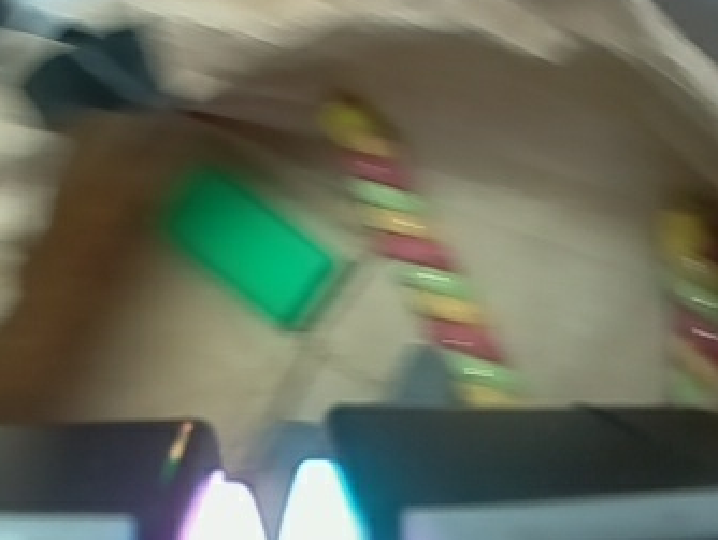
[request] Straight-line distance, the point at x=160, y=265 to the point at x=336, y=207 (cm)?
[reply] 7.0 cm
[request] What distance separates the point at x=314, y=310 from the camera (cm)?
[reply] 24.3 cm
[request] What's the range from the camera to the point at x=160, y=265 (cm)?
[reply] 25.9 cm
[request] Depth to the point at x=559, y=175, please. Answer in cm.
[reply] 23.0 cm
[request] Give me the range from the camera to the point at x=149, y=218. Answer in cm.
[reply] 26.2 cm
